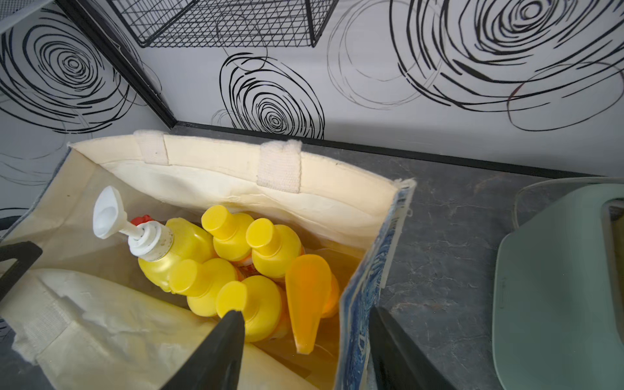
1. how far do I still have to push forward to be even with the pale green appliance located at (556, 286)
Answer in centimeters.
~9.7 cm
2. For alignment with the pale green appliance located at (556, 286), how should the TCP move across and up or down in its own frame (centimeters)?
25.2 cm right, 8.8 cm down
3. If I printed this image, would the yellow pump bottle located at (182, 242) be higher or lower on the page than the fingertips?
higher
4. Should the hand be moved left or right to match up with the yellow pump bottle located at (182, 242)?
left
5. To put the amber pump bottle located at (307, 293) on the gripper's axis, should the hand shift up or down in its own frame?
down
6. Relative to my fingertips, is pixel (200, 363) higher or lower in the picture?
lower
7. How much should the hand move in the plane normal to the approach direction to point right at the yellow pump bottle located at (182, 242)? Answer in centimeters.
13.4 cm left, 6.1 cm down
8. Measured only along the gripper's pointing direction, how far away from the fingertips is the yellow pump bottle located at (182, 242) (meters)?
~0.125 m
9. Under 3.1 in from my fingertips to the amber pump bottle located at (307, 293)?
yep
